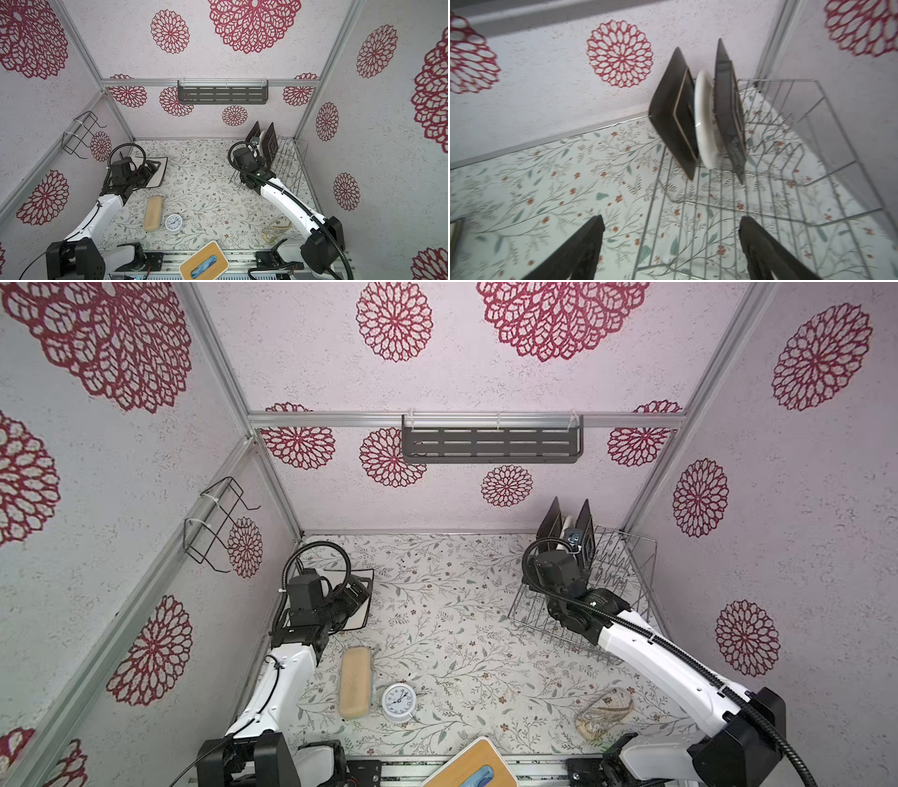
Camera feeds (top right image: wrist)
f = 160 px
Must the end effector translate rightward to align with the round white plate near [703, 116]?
Yes.
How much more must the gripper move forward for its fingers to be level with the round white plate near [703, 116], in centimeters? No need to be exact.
18 centimeters.
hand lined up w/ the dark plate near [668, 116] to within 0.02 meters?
Yes.
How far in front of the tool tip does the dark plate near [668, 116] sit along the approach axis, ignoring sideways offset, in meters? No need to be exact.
0.16 meters.
